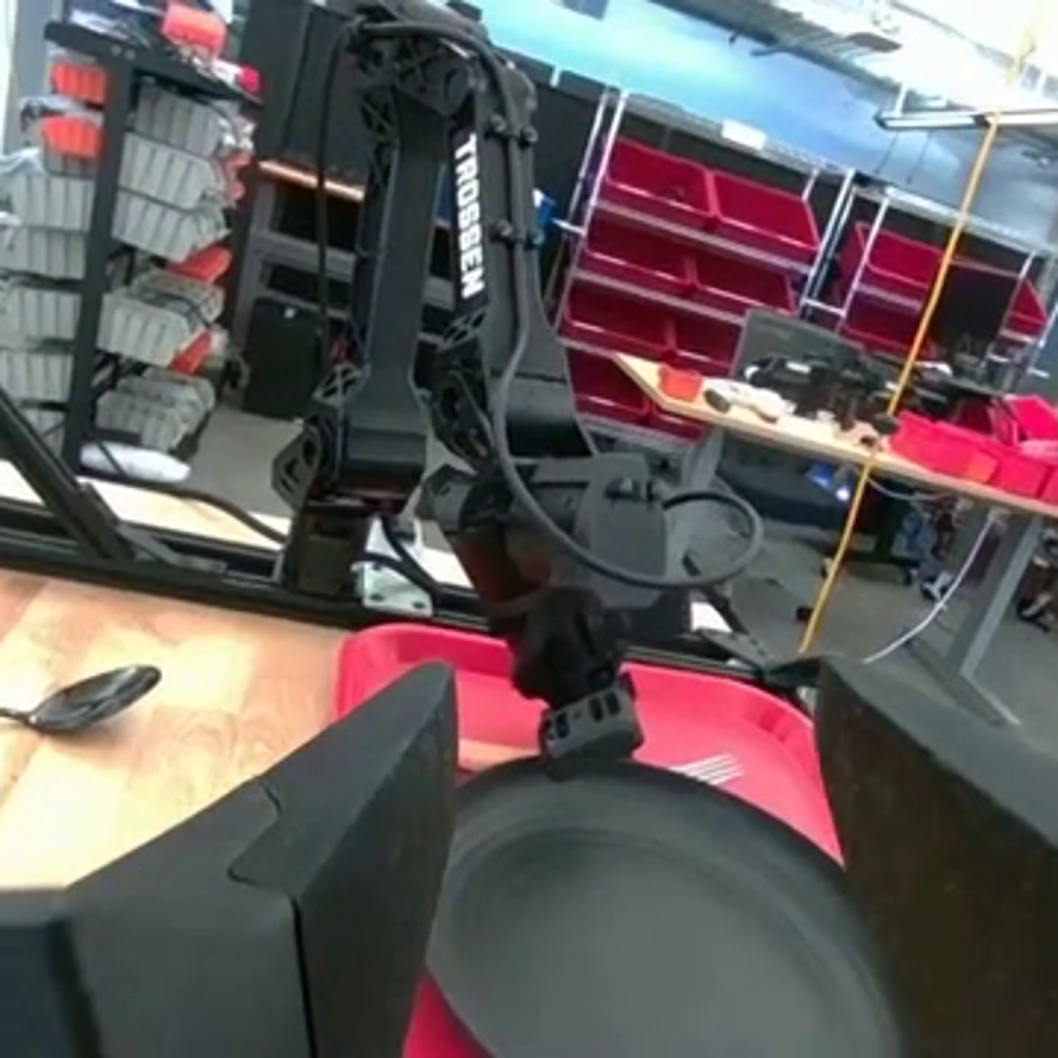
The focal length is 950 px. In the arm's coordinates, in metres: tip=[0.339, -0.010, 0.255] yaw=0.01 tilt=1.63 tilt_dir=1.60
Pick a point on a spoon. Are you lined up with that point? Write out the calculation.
Spoon: at (89, 700)
Going straight down, the gripper lands: below the image
Gap right in the image ≈ -0.185 m
Gap up in the image ≈ 0.328 m
Image right, in the arm's axes = (cos(yaw), sin(yaw)) = (cos(0.01), sin(0.01)) = (1.000, 0.010)
Image up, in the arm's axes = (-sin(yaw), cos(yaw)) = (-0.010, 1.000)
Move = gap right × image right + gap up × image up = -0.185 × (1.000, 0.010) + 0.328 × (-0.010, 1.000) = (-0.188, 0.326) m
New position = tip + move = (0.339, -0.010) + (-0.188, 0.326) = (0.151, 0.316) m
Length of the move = √((-0.188)² + 0.326²) = 0.376 m
Lined up (within 0.02 m)? 0.376 ≥ 0.02, so no
